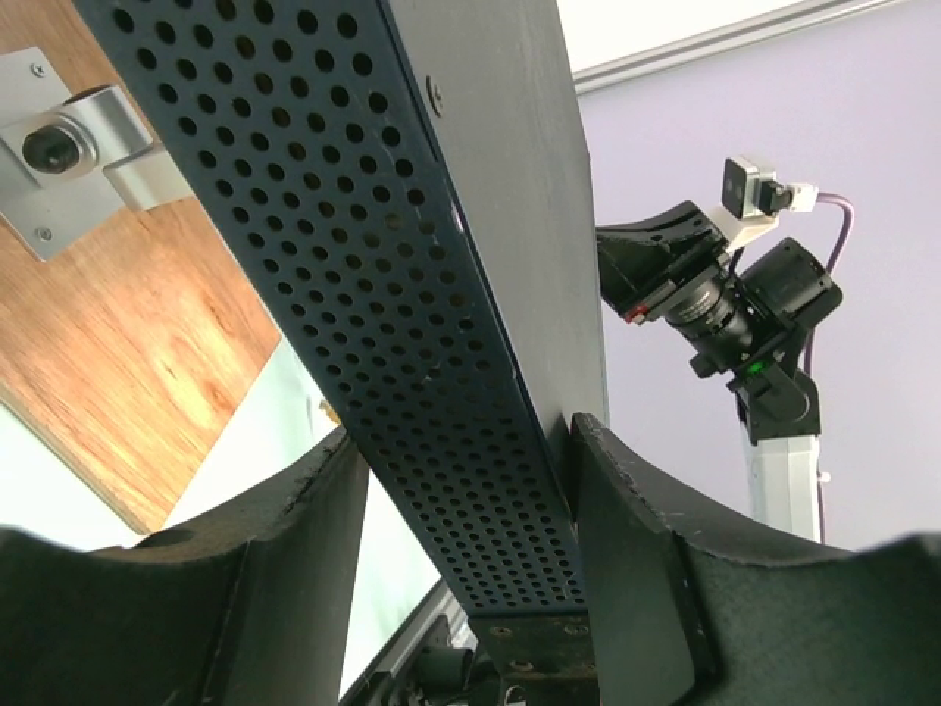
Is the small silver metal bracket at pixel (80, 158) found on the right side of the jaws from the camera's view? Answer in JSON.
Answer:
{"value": false}
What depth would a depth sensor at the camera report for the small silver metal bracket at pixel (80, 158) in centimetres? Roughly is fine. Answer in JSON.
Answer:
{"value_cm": 31}
